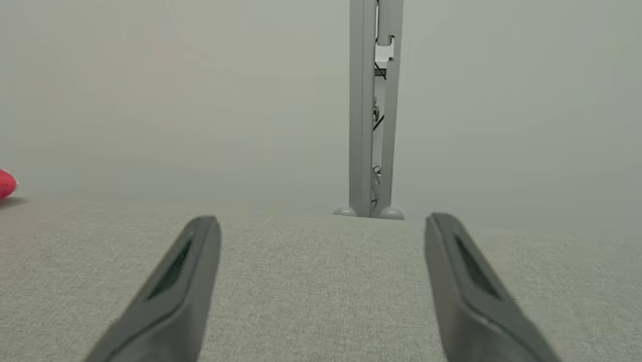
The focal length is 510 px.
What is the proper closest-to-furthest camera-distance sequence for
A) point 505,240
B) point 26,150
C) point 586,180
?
point 505,240
point 586,180
point 26,150

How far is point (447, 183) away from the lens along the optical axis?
2.556 feet

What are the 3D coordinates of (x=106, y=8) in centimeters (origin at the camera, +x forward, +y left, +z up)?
(75.2, 32.1, 25.7)

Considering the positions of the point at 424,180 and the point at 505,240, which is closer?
the point at 505,240

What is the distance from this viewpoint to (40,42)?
31.13 inches

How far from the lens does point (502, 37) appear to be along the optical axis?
68.3 centimetres

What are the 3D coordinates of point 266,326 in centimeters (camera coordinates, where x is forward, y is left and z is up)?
(32.5, 3.5, -9.4)

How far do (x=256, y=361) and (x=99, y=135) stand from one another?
65.8cm

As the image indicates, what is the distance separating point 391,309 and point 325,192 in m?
0.473

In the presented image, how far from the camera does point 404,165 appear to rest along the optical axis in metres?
0.782

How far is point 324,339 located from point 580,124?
22.12 inches

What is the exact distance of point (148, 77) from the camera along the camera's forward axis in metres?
0.782

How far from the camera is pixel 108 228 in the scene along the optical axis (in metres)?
0.469

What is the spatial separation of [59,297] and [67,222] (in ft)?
0.497

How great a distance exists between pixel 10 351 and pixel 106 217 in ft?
0.680

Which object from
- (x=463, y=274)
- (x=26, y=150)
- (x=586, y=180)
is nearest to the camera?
(x=463, y=274)

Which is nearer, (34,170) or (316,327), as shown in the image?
(316,327)

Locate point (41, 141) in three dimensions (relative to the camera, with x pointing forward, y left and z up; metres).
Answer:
(0.859, 0.479, 0.068)

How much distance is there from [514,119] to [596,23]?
15.8 centimetres

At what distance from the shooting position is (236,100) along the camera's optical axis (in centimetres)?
77.3

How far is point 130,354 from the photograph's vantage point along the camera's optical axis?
2.83 inches

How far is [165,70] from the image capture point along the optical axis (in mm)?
773
